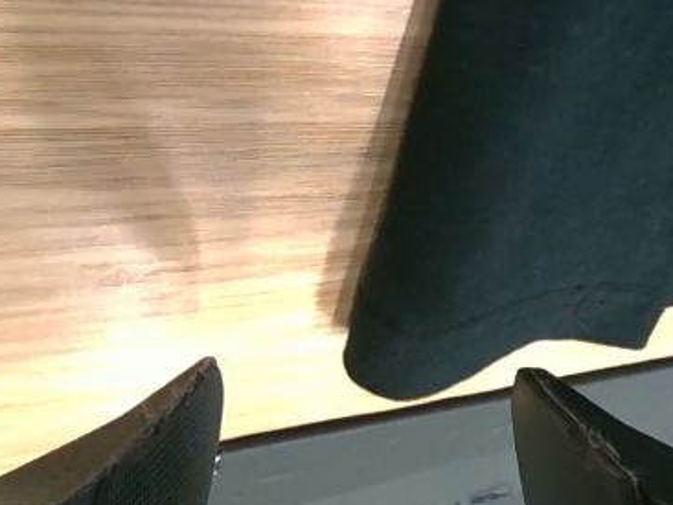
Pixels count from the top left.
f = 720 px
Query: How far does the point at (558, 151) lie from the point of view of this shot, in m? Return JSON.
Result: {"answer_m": 0.153}
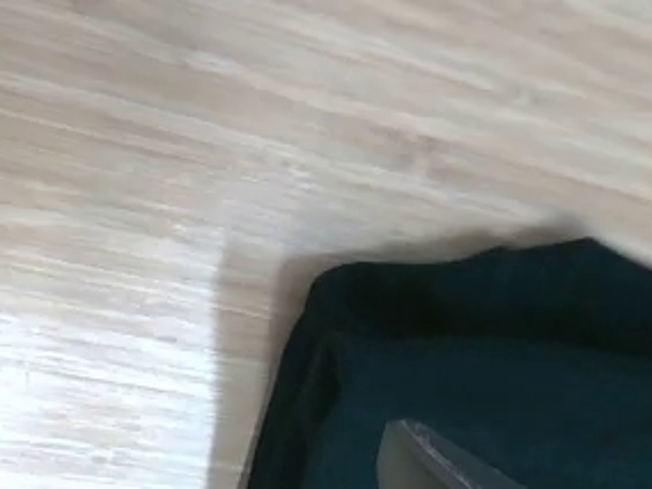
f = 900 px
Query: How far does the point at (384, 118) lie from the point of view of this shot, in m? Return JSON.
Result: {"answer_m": 0.260}
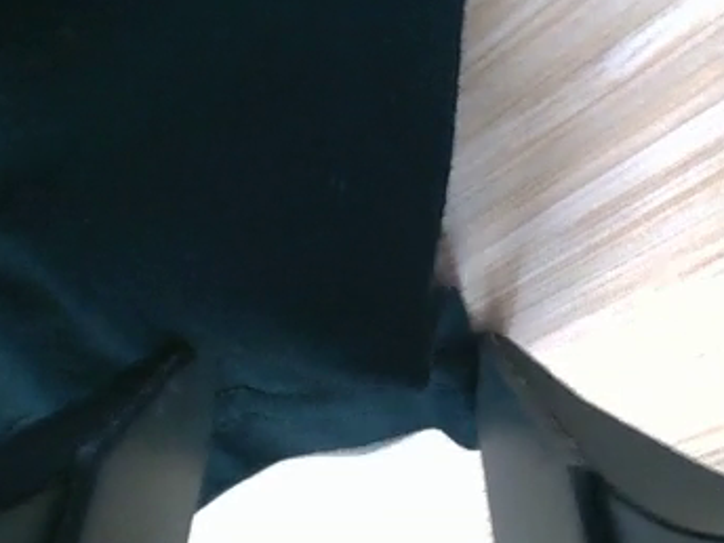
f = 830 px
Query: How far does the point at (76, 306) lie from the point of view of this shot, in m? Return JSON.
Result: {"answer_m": 0.130}
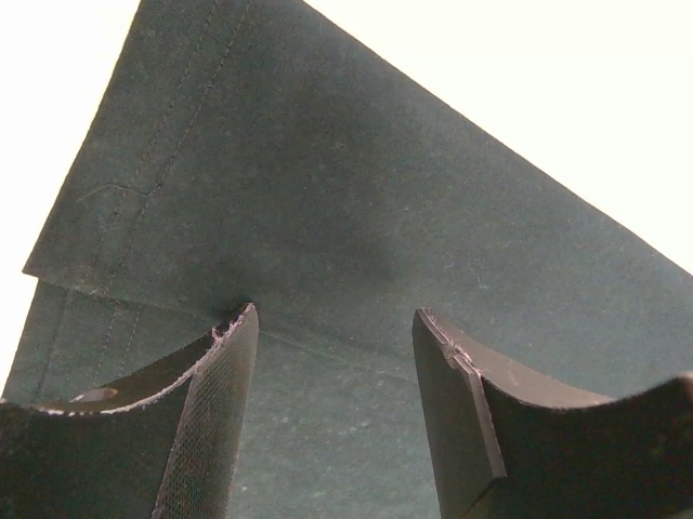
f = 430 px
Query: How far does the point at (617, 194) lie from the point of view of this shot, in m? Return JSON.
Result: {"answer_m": 0.206}
